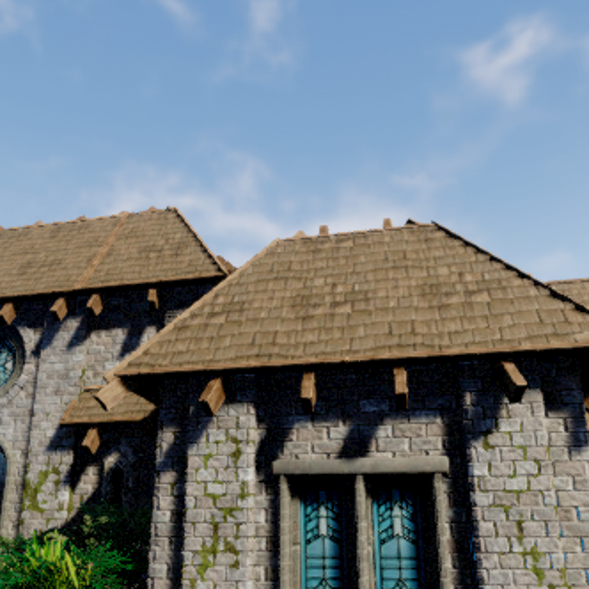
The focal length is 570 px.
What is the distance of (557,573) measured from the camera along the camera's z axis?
21.1 ft

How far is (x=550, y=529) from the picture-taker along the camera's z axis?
6656mm

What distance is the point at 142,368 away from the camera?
825cm

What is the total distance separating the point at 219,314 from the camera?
30.1ft

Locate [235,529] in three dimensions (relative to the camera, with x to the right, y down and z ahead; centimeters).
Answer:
(-80, 319, 723)

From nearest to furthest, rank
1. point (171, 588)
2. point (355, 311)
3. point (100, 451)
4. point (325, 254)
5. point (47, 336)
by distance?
1. point (171, 588)
2. point (355, 311)
3. point (325, 254)
4. point (100, 451)
5. point (47, 336)

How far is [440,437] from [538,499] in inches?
54.9

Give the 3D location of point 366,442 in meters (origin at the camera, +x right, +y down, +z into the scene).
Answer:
(0.99, 2.08, 7.67)

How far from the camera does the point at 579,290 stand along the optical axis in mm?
12552

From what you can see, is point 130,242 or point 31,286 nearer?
point 31,286

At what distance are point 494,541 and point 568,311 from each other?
329 cm

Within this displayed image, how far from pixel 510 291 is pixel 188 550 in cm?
586

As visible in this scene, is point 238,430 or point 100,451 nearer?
point 238,430

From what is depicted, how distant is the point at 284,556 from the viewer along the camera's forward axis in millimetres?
7092

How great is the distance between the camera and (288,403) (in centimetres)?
808

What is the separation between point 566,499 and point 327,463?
9.93ft

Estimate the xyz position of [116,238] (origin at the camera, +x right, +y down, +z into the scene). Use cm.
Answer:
(-451, -131, 1450)

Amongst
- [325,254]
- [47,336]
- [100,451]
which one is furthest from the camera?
[47,336]

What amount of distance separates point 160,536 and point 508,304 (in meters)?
5.94

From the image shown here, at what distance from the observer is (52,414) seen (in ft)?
38.4

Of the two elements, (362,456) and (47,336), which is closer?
(362,456)

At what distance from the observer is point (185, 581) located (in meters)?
7.05

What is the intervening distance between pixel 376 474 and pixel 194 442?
2.60 metres
